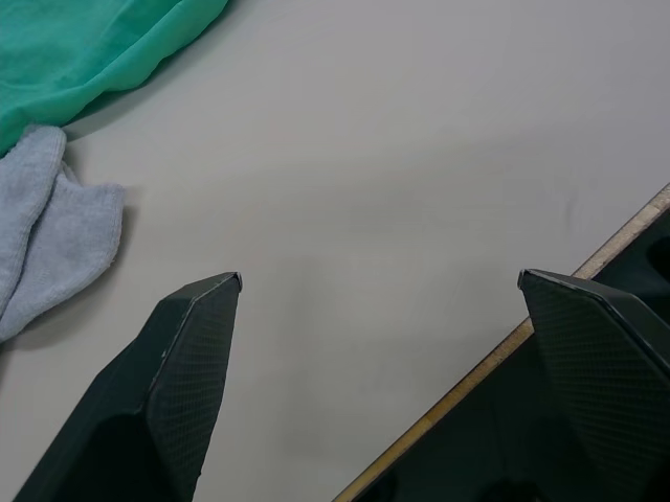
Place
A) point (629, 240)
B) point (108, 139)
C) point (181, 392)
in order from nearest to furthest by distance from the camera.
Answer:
point (181, 392)
point (629, 240)
point (108, 139)

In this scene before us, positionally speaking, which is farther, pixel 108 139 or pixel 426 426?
pixel 108 139

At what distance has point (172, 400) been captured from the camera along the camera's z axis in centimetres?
6.2

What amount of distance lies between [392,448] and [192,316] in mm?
82

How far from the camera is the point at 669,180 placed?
121mm

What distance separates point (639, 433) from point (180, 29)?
260mm

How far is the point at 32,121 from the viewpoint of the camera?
0.243 meters

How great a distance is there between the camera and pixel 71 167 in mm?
244

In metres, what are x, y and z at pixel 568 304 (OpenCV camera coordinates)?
(0.046, 0.011, 0.081)

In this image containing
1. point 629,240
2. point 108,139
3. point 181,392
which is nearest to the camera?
point 181,392

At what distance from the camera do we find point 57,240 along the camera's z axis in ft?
0.672

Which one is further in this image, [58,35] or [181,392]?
[58,35]

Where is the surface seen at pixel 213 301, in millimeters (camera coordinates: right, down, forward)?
(-24, 10, 82)

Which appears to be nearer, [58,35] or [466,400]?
[466,400]

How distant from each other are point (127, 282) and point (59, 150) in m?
0.096

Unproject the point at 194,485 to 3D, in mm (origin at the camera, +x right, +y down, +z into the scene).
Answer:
(-24, 40, 68)

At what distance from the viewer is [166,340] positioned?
2.55 inches

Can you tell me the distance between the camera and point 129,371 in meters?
0.061

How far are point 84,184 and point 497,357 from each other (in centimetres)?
23.5

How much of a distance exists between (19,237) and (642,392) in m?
0.249

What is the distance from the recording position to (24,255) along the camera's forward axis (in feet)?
0.675

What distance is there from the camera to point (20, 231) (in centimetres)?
20.3
